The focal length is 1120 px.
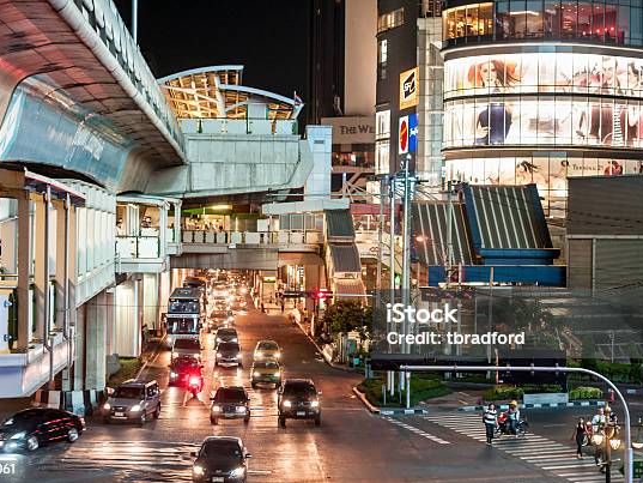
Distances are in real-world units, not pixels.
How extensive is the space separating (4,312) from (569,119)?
73.9 metres

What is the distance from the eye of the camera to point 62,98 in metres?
22.9

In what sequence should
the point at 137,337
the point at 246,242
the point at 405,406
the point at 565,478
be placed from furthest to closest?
the point at 246,242 → the point at 137,337 → the point at 405,406 → the point at 565,478

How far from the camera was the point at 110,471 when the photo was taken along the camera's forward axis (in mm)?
26479

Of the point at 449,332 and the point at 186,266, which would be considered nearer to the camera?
the point at 449,332

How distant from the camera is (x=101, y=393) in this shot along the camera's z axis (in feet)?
126

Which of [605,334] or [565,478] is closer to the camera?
[565,478]

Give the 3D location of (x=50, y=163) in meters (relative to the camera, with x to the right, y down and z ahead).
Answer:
(-6.26, -1.80, 25.83)

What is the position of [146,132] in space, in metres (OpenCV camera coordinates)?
(-5.47, -3.41, 34.96)

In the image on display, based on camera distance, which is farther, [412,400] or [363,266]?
[363,266]

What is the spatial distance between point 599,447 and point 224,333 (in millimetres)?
28151

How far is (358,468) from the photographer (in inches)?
1101

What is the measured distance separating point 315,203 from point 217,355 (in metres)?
19.9

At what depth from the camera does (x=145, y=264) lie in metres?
41.5

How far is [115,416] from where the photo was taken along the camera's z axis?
3451 cm

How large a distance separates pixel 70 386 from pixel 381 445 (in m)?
10.9

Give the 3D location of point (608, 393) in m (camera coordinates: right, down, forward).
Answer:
(11.64, 6.16, 45.53)

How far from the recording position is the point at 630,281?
203 feet

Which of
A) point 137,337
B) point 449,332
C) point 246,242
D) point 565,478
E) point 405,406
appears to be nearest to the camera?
point 565,478

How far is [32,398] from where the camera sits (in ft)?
121

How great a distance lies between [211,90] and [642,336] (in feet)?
99.2

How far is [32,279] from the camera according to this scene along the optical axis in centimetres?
1187

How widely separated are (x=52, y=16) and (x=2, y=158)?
768 cm
